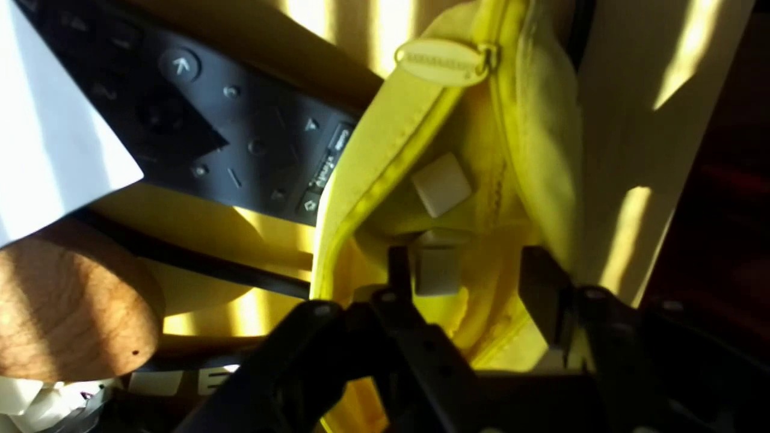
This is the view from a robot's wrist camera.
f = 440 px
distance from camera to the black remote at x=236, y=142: 13.2 centimetres
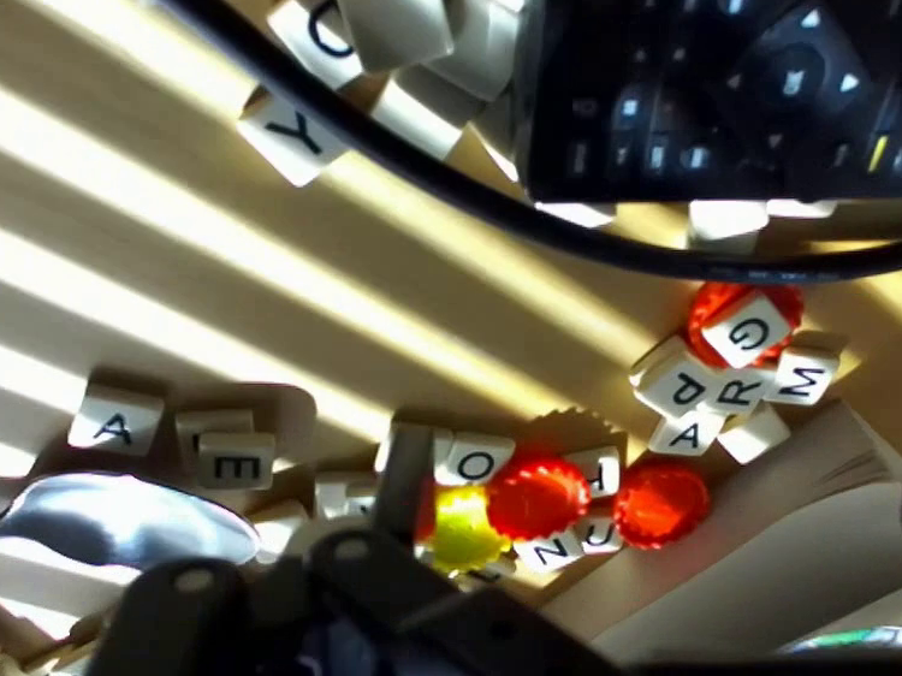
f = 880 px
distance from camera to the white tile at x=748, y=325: 23.5 centimetres
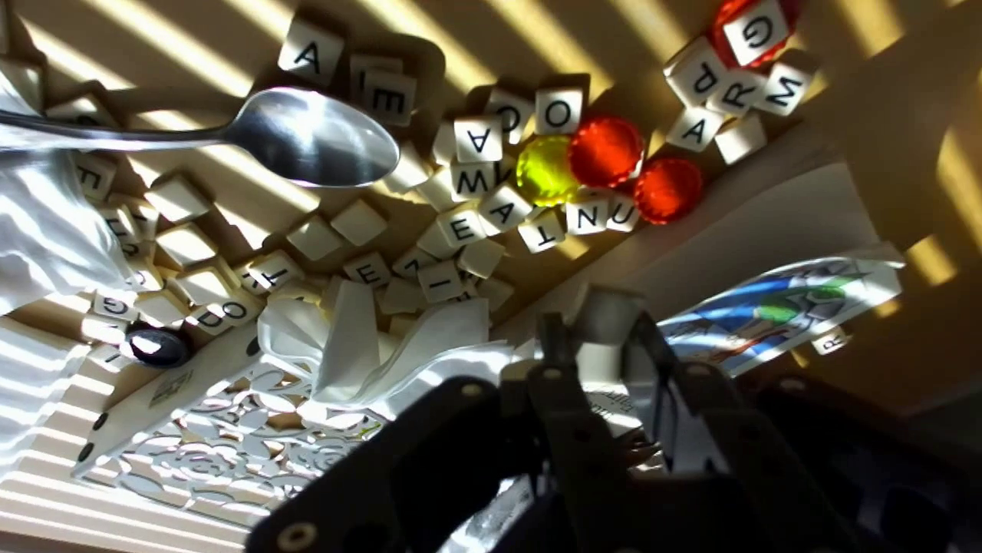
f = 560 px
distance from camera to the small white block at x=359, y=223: 25.4 centimetres
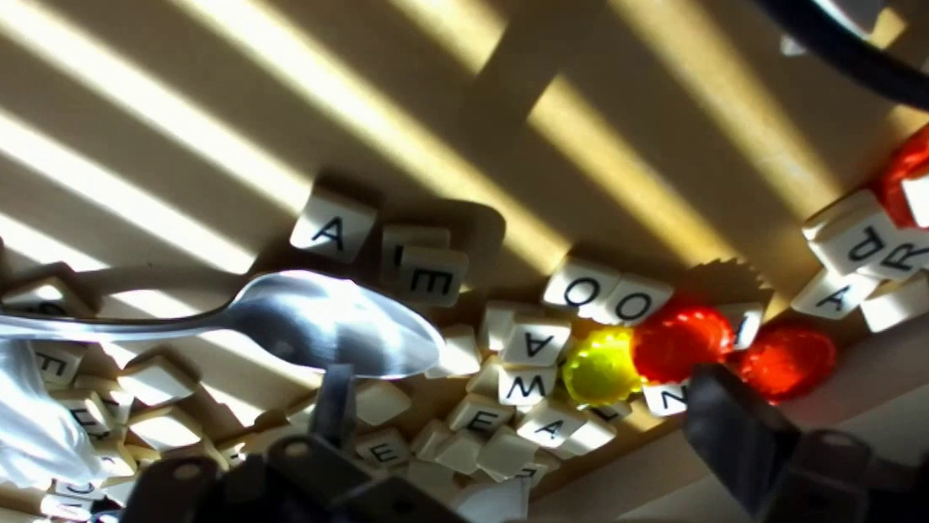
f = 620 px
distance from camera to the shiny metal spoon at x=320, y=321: 18.1 centimetres
